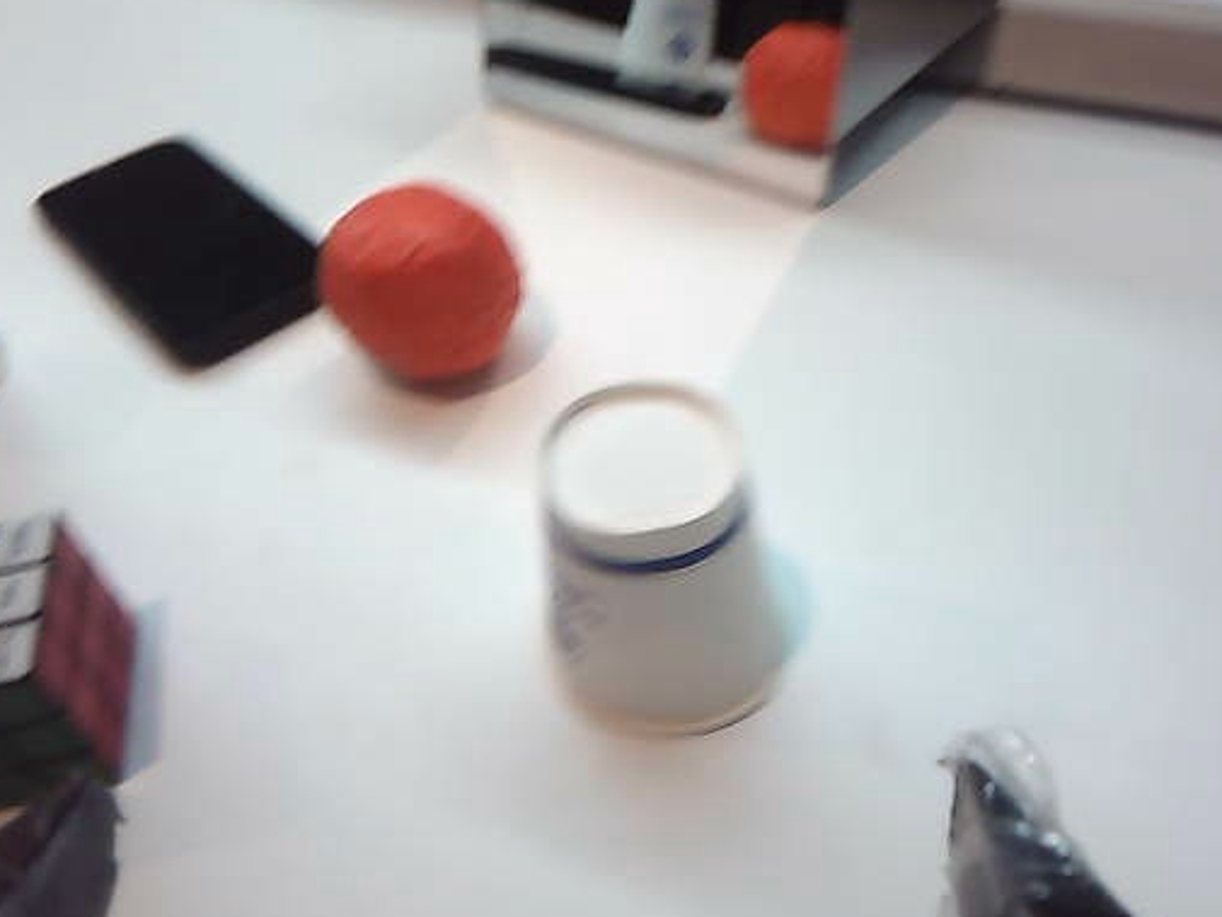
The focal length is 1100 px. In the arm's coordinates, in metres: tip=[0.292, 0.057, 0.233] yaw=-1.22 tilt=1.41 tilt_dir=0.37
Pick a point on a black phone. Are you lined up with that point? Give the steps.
Black phone: pixel (187, 245)
Spot straight below the gripper: below the image
Gap right in the image ≈ -0.214 m
Gap up in the image ≈ 0.344 m
Image right, in the arm's axes = (cos(yaw), sin(yaw)) = (cos(-1.22), sin(-1.22)) = (0.344, -0.939)
Image up, in the arm's axes = (-sin(yaw), cos(yaw)) = (0.939, 0.344)
Move = gap right * image right + gap up * image up = -0.214 * (0.344, -0.939) + 0.344 * (0.939, 0.344) = (0.249, 0.319) m
Goal = tip + move = (0.292, 0.057) + (0.249, 0.319) = (0.541, 0.376) m
Length of the move = sqrt(0.249^2 + 0.319^2) = 0.405 m
Lined up (within 0.02 m)? 0.405 >= 0.02, so no
